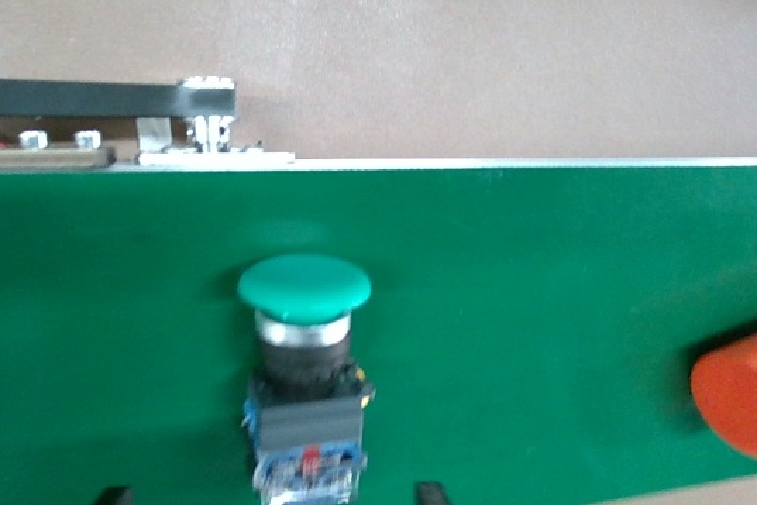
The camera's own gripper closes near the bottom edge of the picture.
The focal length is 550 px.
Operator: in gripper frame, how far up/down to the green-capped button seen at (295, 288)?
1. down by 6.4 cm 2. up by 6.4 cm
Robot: 2
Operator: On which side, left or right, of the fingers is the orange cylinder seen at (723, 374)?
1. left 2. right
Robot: 2
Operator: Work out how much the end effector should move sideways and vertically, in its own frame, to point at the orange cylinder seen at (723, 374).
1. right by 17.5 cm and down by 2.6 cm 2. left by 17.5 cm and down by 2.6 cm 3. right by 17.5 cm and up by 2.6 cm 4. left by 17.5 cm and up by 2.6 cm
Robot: 3
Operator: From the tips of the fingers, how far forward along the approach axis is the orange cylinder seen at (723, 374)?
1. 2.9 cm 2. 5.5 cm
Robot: 2
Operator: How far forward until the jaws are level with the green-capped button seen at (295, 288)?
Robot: 0.6 cm
